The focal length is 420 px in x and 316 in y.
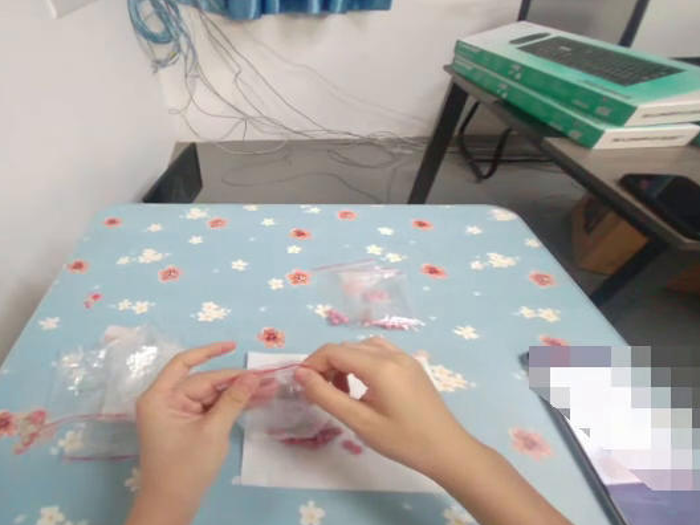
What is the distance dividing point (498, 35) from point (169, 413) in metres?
1.10

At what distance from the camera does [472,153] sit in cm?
208.3

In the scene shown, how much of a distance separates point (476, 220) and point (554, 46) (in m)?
0.58

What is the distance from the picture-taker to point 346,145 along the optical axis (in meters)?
2.10

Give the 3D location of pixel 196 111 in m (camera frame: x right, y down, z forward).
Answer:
(-0.696, -0.922, 1.735)

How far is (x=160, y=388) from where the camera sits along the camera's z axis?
0.28m

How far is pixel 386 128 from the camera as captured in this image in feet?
6.96

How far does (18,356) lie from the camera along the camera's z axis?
0.38m

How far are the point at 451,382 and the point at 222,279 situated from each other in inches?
10.28

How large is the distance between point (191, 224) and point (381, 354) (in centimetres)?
37.5

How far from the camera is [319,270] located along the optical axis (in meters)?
0.52

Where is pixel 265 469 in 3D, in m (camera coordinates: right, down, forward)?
(-0.070, 0.206, 0.359)

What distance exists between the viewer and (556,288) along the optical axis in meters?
0.56

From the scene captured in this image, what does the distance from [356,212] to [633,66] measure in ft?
1.85

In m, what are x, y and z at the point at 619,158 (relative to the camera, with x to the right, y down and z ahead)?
(0.380, -0.210, 0.701)

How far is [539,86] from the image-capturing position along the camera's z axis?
2.591 ft

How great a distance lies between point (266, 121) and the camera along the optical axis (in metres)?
1.93

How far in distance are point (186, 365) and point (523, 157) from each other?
177.5cm
